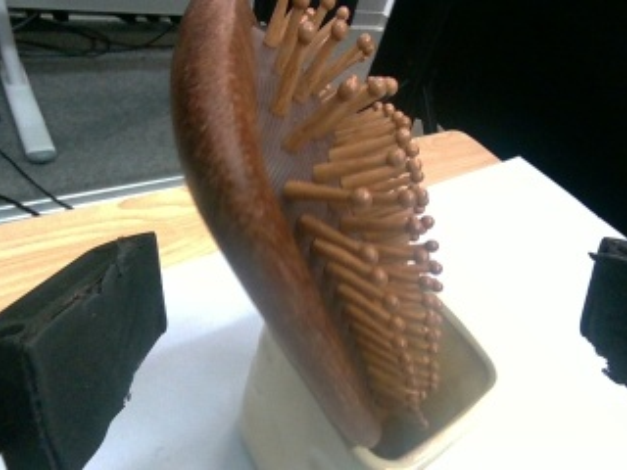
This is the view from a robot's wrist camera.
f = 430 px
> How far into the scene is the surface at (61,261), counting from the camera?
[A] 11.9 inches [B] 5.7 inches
A
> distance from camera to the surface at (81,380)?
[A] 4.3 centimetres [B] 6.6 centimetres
B
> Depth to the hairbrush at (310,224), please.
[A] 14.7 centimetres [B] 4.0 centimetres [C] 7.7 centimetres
C
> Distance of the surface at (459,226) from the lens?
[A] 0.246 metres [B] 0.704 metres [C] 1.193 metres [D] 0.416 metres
D
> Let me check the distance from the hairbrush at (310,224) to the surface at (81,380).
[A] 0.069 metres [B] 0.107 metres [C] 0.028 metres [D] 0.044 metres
D
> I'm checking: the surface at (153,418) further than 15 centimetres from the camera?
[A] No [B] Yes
B
